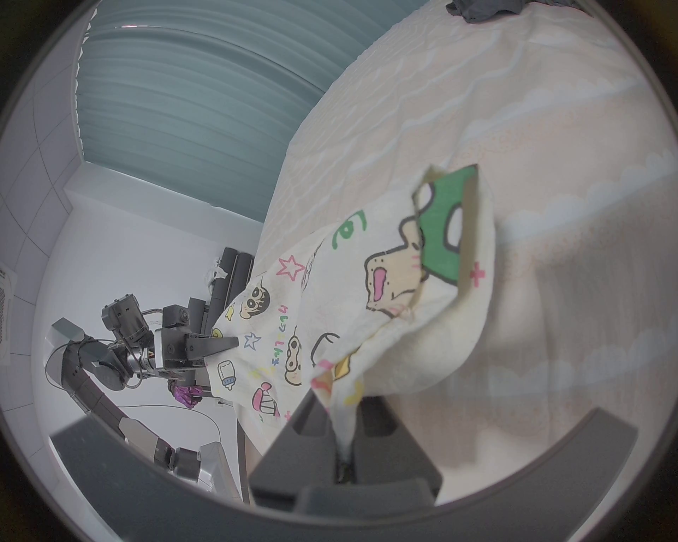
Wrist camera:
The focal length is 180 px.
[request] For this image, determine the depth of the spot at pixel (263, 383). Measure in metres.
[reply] 0.192 metres
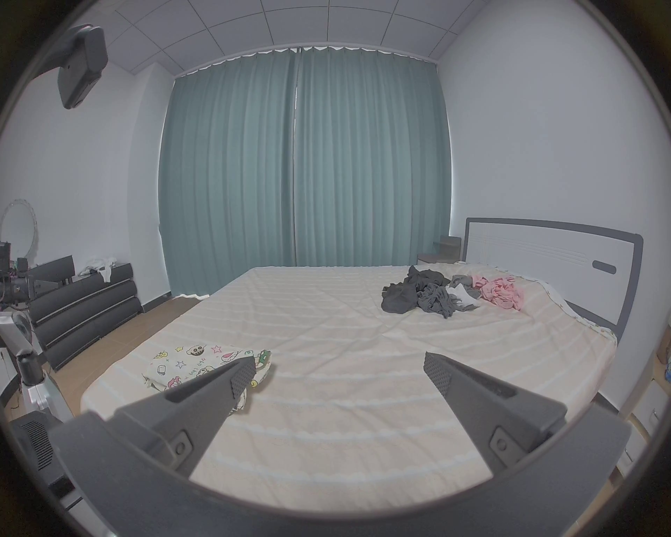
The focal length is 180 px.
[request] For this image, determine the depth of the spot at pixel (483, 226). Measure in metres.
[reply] 1.251 metres
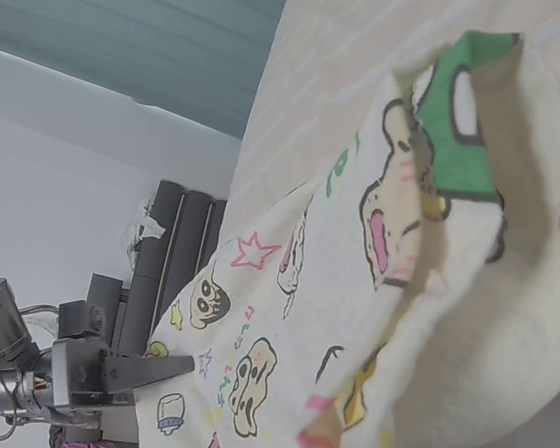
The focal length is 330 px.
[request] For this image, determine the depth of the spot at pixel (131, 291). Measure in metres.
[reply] 1.718 metres
